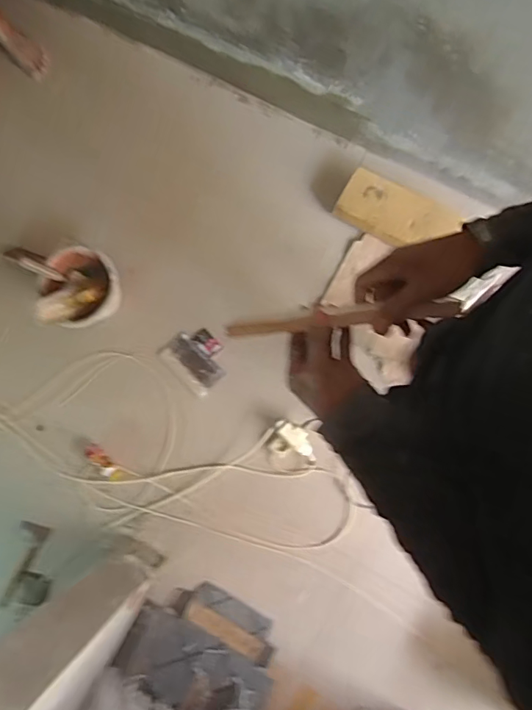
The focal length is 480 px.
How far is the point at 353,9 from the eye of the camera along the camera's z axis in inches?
43.24

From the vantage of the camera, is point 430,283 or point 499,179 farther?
point 499,179

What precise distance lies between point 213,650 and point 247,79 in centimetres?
174.3

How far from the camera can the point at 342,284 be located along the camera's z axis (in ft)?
5.045

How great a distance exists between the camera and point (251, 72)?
1513mm

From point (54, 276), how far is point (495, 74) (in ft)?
4.173

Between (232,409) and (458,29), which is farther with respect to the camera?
(232,409)

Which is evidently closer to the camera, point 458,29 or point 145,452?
point 458,29

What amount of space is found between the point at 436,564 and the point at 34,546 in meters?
1.413

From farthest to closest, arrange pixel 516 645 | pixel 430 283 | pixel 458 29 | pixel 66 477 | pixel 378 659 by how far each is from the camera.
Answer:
pixel 66 477 > pixel 378 659 > pixel 458 29 > pixel 430 283 > pixel 516 645

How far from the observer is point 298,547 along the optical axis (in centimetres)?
142.3

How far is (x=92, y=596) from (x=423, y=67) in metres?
1.450

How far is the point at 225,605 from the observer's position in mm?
1418

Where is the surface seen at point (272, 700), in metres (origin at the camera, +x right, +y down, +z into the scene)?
(0.017, 0.960, 1.350)

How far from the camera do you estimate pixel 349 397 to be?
0.517 metres

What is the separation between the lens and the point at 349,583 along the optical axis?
1.390 m

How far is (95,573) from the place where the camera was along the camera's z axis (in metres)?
1.172

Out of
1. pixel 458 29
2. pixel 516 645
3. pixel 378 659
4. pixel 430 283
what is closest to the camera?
pixel 516 645

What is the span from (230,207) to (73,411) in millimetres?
817

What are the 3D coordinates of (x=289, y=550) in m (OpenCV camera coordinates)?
(0.068, 0.575, 1.423)

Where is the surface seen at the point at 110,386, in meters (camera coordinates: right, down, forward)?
(-0.497, 0.102, 1.549)

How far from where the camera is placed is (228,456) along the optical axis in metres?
1.509

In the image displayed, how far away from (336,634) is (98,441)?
0.905 m
